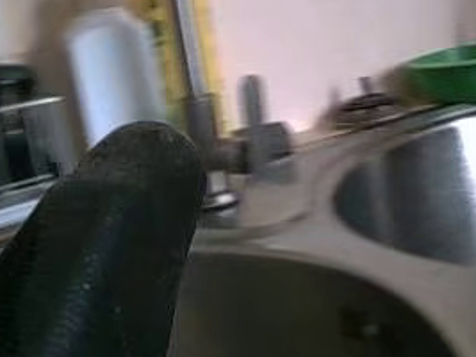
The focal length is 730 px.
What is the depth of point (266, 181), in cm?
52.7
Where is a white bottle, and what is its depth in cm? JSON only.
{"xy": [116, 75], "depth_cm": 49.0}
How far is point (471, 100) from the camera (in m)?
0.662
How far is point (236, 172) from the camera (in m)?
0.466
